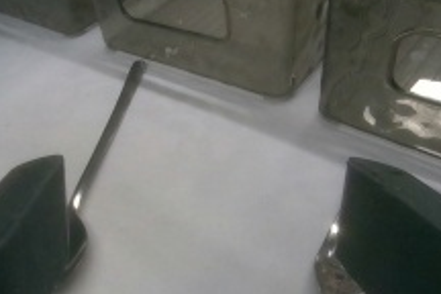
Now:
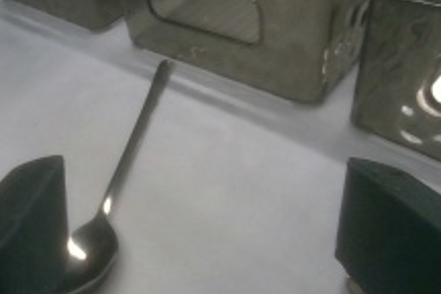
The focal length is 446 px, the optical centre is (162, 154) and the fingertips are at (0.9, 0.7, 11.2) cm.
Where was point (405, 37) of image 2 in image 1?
[366, 24]
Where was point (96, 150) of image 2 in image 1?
[69, 148]
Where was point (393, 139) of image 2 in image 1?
[361, 128]
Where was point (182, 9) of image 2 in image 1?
[157, 13]
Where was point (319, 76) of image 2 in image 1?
[288, 70]
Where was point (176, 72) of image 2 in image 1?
[149, 71]
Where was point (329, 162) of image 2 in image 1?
[300, 152]
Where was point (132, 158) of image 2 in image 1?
[103, 155]
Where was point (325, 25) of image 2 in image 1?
[290, 16]
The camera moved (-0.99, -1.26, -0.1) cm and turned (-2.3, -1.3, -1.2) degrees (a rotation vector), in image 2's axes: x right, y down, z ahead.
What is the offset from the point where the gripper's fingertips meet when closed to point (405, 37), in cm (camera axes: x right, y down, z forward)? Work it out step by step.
Same point in image 1: (366, 24)
Lens distortion: small
Without the rotation = (366, 24) rotated by (2.3, 1.3, 1.2) degrees = (384, 7)
Disparity in y = 7 - 37 = -30 px
Pixels from centre = 7 - 154 = -147 px
Depth = (focal length * move down - pixels from centre * move ahead) / disparity = (446 * (-1.26) - (-147) * (-0.1)) / (-30) = (-561.96 - 14.7) / (-30) = -576.66 / (-30) = 19.2 cm
Right of the camera = (x - centre x) * depth / focal length = (405 - 162) * 19.2 / 446 = 10.5 cm
Down from the camera = (y - centre y) * depth / focal length = (37 - 154) * 19.2 / 446 = -5.0 cm
From the fingertips = (right, down, depth) - fingertips = (10.5, -5.0, 19.2) - (0.9, 0.7, 11.2) = (9.6, -5.7, 8.0) cm
Between the fingers? no
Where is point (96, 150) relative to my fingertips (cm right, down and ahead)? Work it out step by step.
Same point in image 1: (69, 148)
Lens distortion: small
Without the rotation = (69, 148) rotated by (2.3, 1.3, 1.2) degrees = (80, 128)
Disparity in y = 128 - 150 = -22 px
Pixels from centre = 128 - 154 = -26 px
Depth = (focal length * move down - pixels from centre * move ahead) / disparity = (446 * (-1.26) - (-26) * (-0.1)) / (-22) = (-561.96 - 2.6) / (-22) = -564.56 / (-22) = 25.7 cm
Right of the camera = (x - centre x) * depth / focal length = (96 - 162) * 25.7 / 446 = -3.8 cm
Down from the camera = (y - centre y) * depth / focal length = (150 - 154) * 25.7 / 446 = -0.2 cm
From the fingertips = (right, down, depth) - fingertips = (-3.8, -0.2, 25.7) - (0.9, 0.7, 11.2) = (-4.7, -0.9, 14.5) cm
Between the fingers? no
